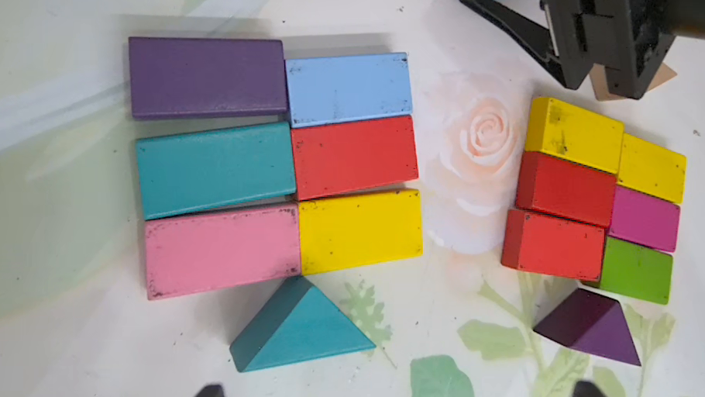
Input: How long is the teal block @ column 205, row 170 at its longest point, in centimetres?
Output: 5.9
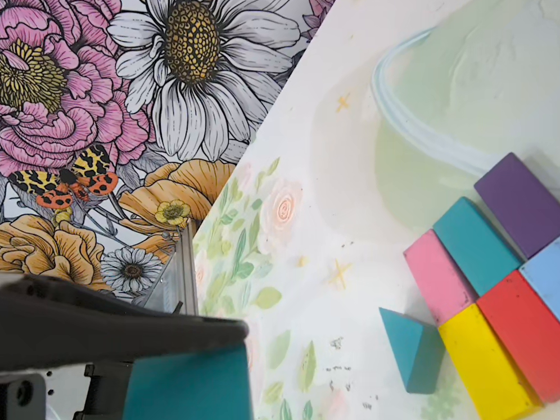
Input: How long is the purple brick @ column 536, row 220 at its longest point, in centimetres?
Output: 5.6
